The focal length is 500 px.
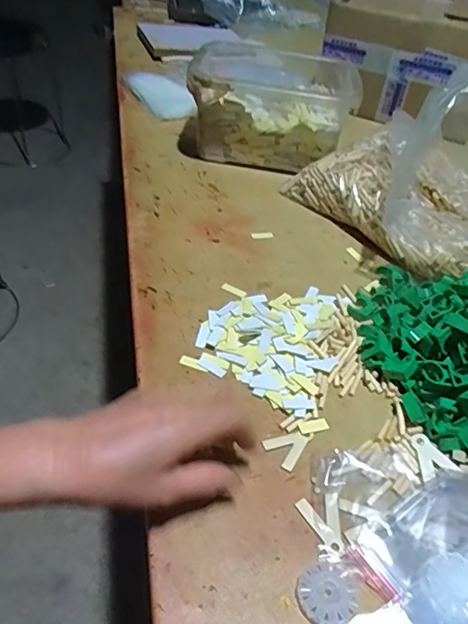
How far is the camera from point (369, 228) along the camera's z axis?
0.611 meters

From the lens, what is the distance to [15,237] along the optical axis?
1.560 m

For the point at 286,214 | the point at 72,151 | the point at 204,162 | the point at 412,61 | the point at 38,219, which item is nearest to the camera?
the point at 286,214

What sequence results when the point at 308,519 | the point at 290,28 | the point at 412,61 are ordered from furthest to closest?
1. the point at 290,28
2. the point at 412,61
3. the point at 308,519

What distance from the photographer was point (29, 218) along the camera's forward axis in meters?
1.681

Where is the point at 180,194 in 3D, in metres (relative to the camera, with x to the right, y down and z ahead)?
(-0.071, -0.156, 0.660)

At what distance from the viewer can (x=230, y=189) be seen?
68.7 centimetres

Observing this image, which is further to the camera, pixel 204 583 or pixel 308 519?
pixel 308 519

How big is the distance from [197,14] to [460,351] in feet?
3.714

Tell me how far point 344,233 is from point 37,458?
0.469m

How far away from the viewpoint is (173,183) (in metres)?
0.676

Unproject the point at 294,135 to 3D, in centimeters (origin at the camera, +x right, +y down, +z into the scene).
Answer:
(8.4, -24.6, 69.4)

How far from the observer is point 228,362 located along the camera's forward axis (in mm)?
459

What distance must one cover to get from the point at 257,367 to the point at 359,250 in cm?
24.0

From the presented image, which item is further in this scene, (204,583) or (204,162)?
(204,162)

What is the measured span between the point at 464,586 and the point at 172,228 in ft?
1.488

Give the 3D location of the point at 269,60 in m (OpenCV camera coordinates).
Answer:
(0.073, -0.519, 1.026)

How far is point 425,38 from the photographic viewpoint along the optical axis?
81.0 cm

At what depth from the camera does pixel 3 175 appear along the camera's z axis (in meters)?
1.810

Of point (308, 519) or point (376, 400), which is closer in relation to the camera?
point (308, 519)

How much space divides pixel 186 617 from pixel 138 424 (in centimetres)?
12.2

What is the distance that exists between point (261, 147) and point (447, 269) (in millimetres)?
306

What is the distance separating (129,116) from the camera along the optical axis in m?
0.795
